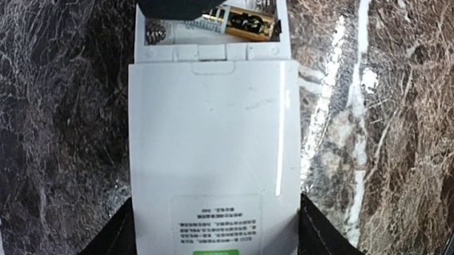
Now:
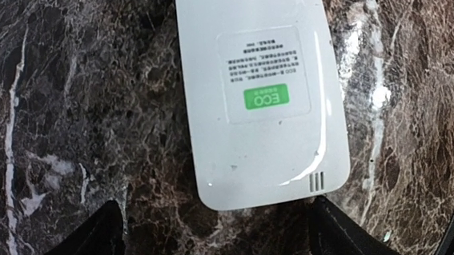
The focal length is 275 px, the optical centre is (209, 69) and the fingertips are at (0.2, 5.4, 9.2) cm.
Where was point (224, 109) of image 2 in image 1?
out of view
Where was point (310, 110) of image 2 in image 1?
out of view
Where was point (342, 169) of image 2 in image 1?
out of view
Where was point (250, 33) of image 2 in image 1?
[208, 197]
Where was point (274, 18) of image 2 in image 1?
[238, 183]
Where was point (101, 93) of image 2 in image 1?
[75, 225]
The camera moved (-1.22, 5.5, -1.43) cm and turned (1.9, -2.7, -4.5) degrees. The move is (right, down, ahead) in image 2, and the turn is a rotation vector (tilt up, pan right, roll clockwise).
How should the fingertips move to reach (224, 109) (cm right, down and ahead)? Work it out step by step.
Match in image 1: out of view, so can't triangulate
Estimated depth ≈ 8.9 cm
Right of the camera = (x − centre x) × depth / focal length = (224 − 209) × 8.9 / 275 = 0.5 cm
Down from the camera = (y − centre y) × depth / focal length = (109 − 69) × 8.9 / 275 = 1.3 cm
Offset = (right, down, depth) − fingertips = (0.5, 1.3, 8.9) − (0.2, 5.4, 9.2) = (0.3, -4.1, -0.3) cm
Between the fingers? no
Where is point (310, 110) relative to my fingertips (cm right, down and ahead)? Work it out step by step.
Match in image 1: out of view, so can't triangulate
Estimated depth ≈ 8.7 cm
Right of the camera ≈ 3.4 cm
Down from the camera ≈ 1.4 cm
Offset = (right, down, depth) − fingertips = (3.4, 1.4, 8.7) − (0.2, 5.4, 9.2) = (3.2, -4.0, -0.5) cm
Between the fingers? no
